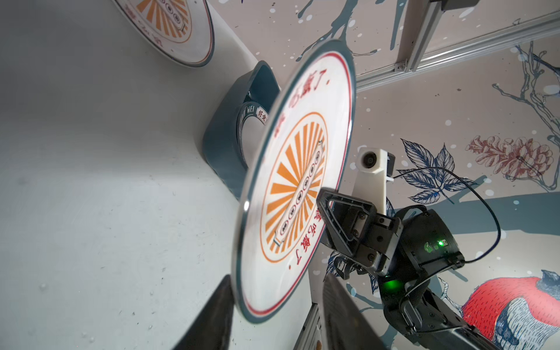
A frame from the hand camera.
Guess how far pixel column 359, row 28 is from the lens.
=> That's 19.7 inches.
Please tell me the depth of pixel column 461, row 283 as seen from the camera.
=> Roughly 21.8 inches.
More than 2.1 inches between the camera and pixel column 278, row 183? (Y/N)
=> Y
